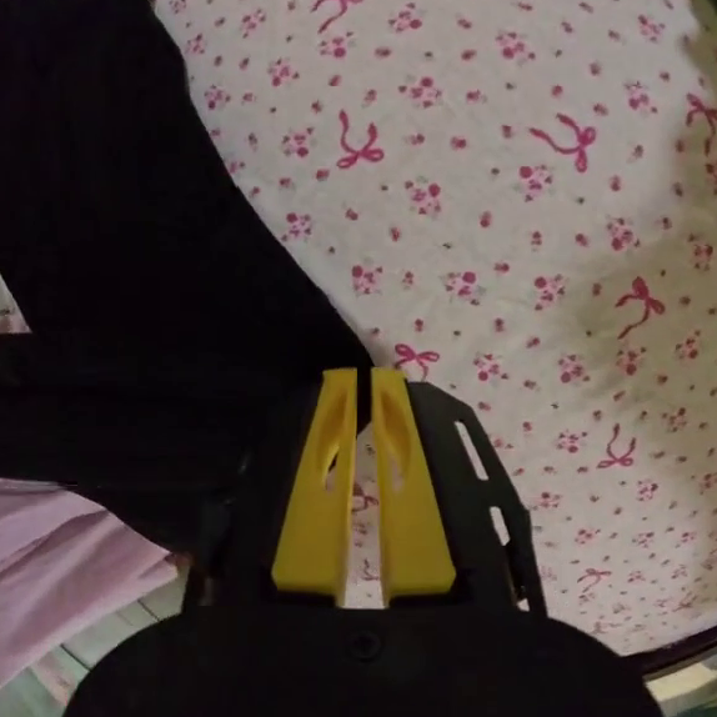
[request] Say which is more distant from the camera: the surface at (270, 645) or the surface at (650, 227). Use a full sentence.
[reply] Looking at the surface at (270, 645) and the surface at (650, 227), the one further back is the surface at (650, 227).
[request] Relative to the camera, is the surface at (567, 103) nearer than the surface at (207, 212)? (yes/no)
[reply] Yes.
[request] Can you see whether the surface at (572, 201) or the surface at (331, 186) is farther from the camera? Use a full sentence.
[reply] Comparing how far the surface at (572, 201) and the surface at (331, 186) are from the camera, the farther is the surface at (331, 186).
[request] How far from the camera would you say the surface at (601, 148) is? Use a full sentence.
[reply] The camera's distance to the surface at (601, 148) comes out to 11.6cm.
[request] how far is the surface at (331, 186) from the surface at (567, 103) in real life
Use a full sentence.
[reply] The direct distance between the surface at (567, 103) and the surface at (331, 186) works out to 11.7cm.
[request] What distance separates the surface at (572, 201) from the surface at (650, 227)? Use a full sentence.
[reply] In the real scene, the surface at (572, 201) and the surface at (650, 227) are separated by 4.0cm, point to point.
